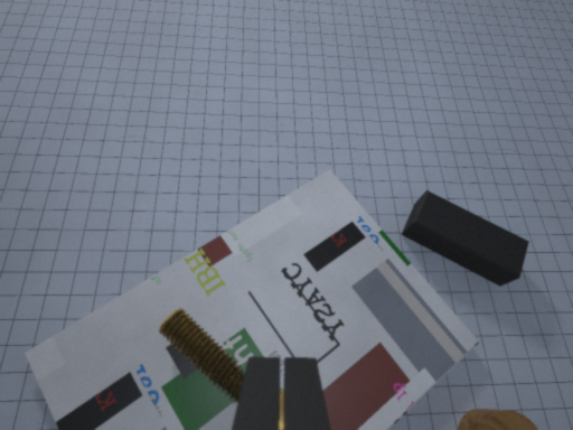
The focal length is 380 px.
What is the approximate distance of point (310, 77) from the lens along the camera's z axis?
11.66 inches

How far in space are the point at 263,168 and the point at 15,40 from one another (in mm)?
215

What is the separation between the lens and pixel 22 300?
0.672ft

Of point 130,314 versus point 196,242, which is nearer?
point 130,314

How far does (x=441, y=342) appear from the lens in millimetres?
208

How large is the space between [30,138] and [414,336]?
0.271m

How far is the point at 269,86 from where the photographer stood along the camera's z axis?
0.288 m

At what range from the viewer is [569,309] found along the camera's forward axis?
23.4 cm

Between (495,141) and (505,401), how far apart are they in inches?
7.16

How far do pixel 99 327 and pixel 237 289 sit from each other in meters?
0.073

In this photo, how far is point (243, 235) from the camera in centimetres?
22.4

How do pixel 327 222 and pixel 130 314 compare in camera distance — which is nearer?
pixel 130 314

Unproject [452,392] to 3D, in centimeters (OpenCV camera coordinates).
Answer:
(9.1, 9.8, 20.6)

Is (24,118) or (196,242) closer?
(196,242)

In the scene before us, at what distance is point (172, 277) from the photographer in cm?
20.9

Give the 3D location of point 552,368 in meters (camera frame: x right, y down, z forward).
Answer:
(0.154, 0.089, 0.217)

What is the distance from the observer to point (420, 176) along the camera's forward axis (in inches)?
10.48
